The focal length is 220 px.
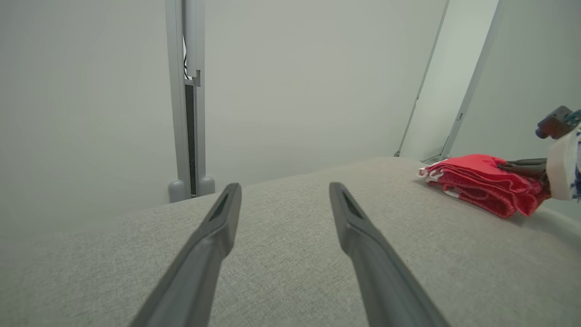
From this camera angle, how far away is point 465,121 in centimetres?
109.0

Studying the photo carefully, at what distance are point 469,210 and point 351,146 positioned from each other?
0.64 metres

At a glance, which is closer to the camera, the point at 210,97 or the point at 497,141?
the point at 210,97

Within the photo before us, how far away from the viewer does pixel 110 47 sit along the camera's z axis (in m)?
0.39

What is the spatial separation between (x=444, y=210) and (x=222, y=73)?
52.1cm

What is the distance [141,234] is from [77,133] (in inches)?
13.77

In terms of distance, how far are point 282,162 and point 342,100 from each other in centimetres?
31.3

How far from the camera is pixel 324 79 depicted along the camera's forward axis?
2.316 feet

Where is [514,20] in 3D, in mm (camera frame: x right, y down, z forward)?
(969, -668, 888)

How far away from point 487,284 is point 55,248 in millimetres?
390

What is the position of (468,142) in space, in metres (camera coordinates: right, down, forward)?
(0.893, -0.162, 1.086)

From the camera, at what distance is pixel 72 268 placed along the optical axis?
16.7 cm

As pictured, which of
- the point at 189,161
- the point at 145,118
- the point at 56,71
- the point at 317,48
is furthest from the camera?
the point at 317,48

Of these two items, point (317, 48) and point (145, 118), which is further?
point (317, 48)

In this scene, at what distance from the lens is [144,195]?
0.53m

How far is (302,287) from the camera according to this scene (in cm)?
17.0

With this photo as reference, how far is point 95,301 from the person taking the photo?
0.14 meters

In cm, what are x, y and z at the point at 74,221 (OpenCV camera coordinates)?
(-46.3, 10.0, 45.7)

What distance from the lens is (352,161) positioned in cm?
98.8

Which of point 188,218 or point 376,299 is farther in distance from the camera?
point 188,218

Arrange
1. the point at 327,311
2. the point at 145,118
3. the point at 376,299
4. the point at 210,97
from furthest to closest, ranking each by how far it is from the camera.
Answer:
1. the point at 210,97
2. the point at 145,118
3. the point at 327,311
4. the point at 376,299

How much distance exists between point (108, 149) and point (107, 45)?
197 mm

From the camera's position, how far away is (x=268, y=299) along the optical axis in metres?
0.16
